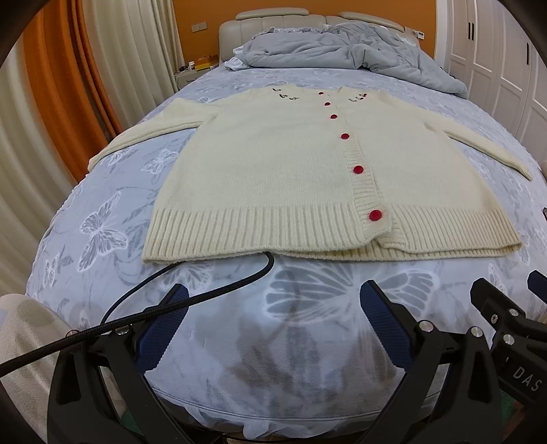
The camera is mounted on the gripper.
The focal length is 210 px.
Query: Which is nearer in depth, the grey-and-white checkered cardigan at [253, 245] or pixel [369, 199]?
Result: I can't spot any grey-and-white checkered cardigan.
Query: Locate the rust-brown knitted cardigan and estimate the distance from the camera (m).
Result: I don't see any rust-brown knitted cardigan in this image.
